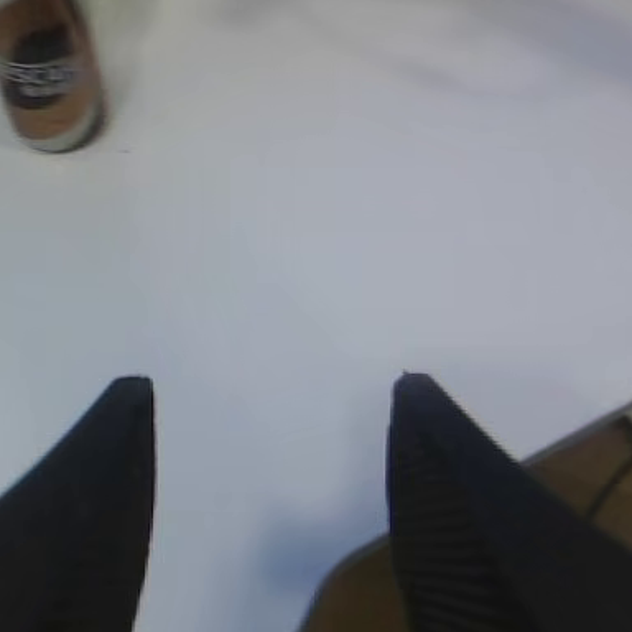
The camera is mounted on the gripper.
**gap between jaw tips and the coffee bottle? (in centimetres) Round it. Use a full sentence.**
From the fingertips, the distance to the coffee bottle comes to 34 centimeters.

